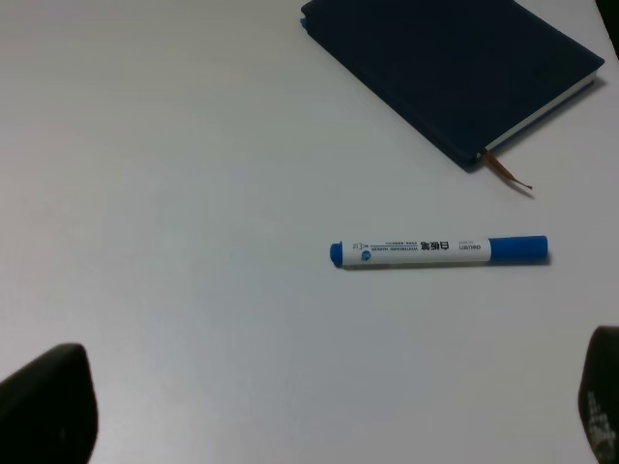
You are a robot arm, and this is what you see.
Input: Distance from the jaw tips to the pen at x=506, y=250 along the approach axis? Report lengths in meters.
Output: 0.248 metres
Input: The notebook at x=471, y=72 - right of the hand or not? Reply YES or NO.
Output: YES
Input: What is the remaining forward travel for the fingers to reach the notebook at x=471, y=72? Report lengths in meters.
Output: 0.382 metres
